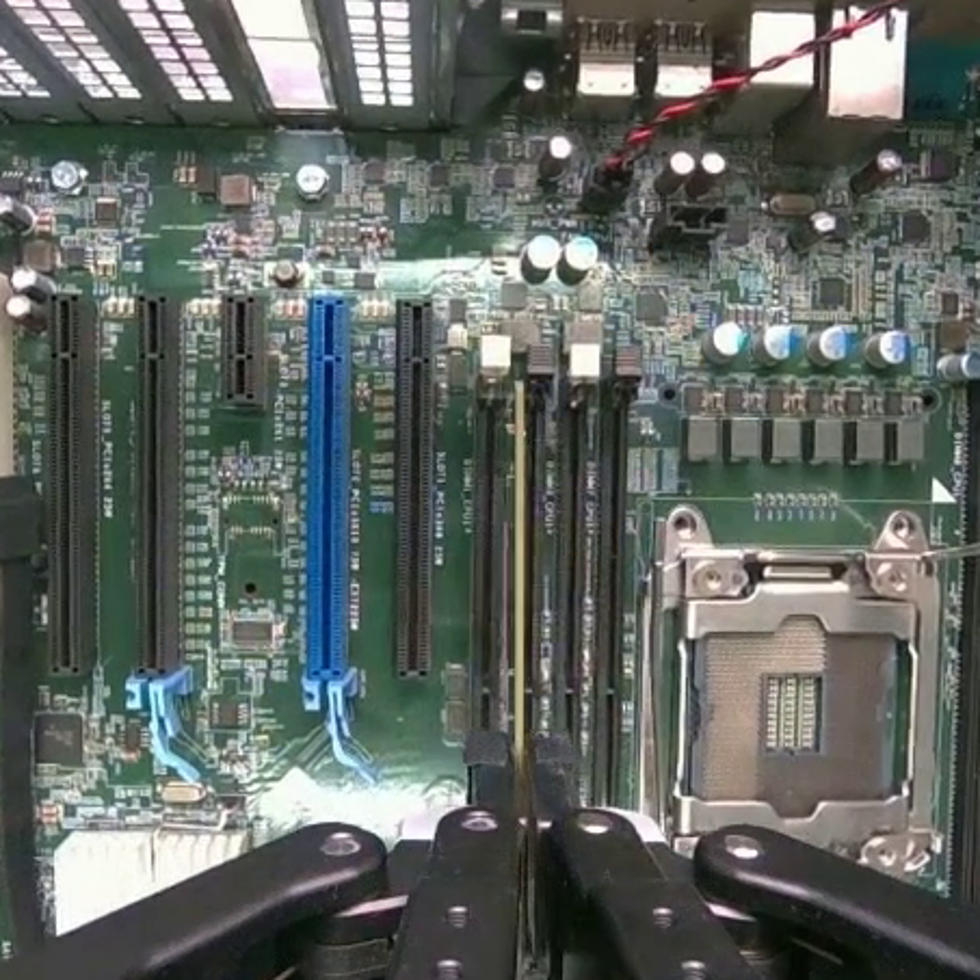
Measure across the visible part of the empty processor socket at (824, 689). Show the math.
True size: about 6.8 cm
Endpoints: (675, 688), (937, 691)
Size in the image = sqrt((937 - 675)^2 + (691 - 688)^2) = 262 px
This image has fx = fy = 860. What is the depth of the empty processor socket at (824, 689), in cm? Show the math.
Depth = focal length * true size / size in the image = 860 * 6.8 / 262 = 22.3 cm
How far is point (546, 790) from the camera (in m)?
0.132
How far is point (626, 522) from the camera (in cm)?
21.1
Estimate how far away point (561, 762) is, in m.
0.144
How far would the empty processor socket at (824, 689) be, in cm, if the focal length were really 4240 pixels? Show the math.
Depth = focal length * true size / size in the image = 4240 * 6.8 / 262 = 110.0 cm
